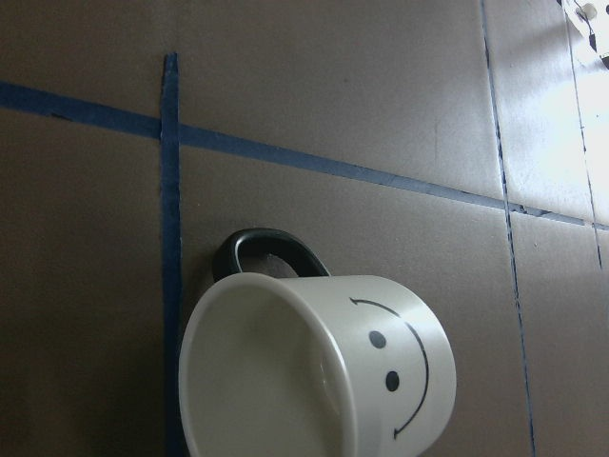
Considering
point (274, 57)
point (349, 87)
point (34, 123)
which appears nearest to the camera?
point (34, 123)

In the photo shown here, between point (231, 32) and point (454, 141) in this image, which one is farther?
point (454, 141)

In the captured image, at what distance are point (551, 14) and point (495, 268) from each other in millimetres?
509

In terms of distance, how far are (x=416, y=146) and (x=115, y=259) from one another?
0.261 metres

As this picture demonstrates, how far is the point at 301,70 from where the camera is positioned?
275 mm

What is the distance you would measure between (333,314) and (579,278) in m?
0.624

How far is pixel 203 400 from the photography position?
194mm

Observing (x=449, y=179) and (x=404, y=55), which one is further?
(x=449, y=179)

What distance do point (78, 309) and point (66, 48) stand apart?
10.5 centimetres

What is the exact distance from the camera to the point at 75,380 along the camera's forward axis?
0.167 metres

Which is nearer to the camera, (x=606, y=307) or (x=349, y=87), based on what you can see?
(x=349, y=87)

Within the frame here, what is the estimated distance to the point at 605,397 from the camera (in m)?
0.665

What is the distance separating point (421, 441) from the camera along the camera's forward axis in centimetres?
17.2

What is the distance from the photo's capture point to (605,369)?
0.680 meters

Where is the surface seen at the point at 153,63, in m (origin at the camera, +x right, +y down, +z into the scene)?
(-0.070, -0.078, 0.205)

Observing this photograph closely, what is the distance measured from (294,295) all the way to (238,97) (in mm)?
126

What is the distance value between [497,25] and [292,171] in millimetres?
416

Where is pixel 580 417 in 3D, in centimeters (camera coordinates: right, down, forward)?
(36.1, 24.5, 57.4)

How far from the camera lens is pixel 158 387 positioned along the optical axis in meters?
0.188

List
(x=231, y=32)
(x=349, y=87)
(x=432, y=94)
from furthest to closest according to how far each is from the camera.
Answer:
(x=432, y=94), (x=349, y=87), (x=231, y=32)

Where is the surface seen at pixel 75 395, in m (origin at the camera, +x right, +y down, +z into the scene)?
(-0.086, 0.062, 0.166)

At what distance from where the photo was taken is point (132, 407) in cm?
18.0

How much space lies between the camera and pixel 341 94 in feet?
0.987
